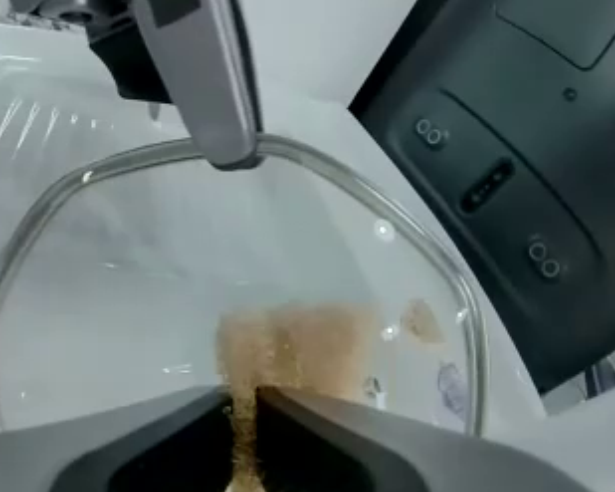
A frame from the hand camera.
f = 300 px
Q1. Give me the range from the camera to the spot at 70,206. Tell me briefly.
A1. It's roughly 0.169 metres from the lens.

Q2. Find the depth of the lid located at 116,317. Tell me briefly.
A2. That's 0.169 metres.

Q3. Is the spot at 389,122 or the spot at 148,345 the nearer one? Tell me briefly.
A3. Pretty sure it's the spot at 148,345.

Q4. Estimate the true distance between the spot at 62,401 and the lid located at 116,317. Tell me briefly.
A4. It's about 0.062 metres.

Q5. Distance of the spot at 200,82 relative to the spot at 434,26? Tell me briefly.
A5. About 0.497 metres, straight-line.

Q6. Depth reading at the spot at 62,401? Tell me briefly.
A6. It's roughly 0.126 metres from the lens.

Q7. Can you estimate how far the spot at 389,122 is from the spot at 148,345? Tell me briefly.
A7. Roughly 0.483 metres.

